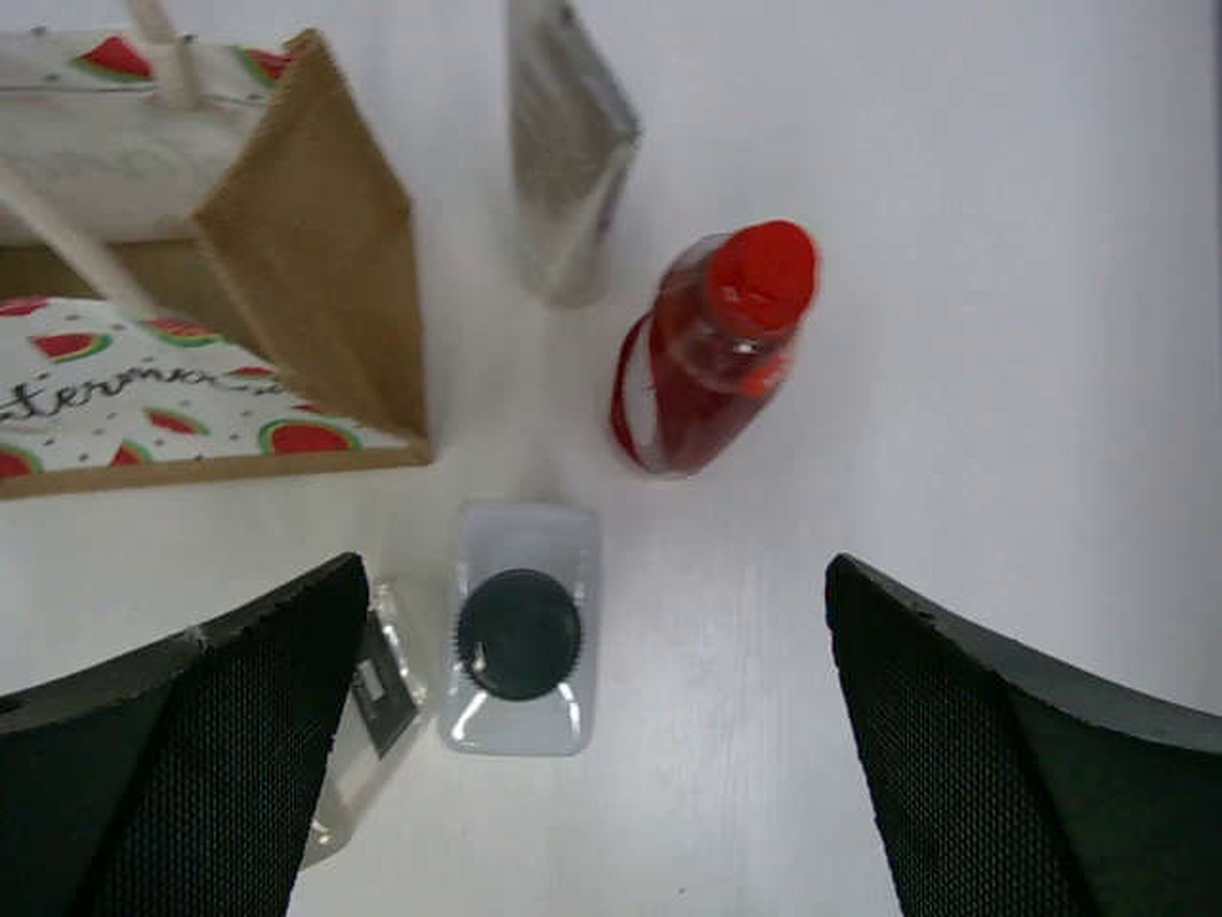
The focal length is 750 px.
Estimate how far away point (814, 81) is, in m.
0.420
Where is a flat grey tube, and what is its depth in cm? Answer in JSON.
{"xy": [568, 155], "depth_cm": 24.6}
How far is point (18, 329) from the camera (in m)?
0.240
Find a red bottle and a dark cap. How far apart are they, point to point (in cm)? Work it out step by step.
Red bottle: pixel (716, 354), depth ≈ 22.2 cm
Dark cap: pixel (520, 648), depth ≈ 20.1 cm
Offset in the image plane ≈ 9.9 cm
Depth offset = 22.2 - 20.1 = 2.1 cm
Distance = √(offset in the image plane² + depth offset²) = √(9.9² + 2.1²) = 10.1 cm
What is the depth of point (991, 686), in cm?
8.6
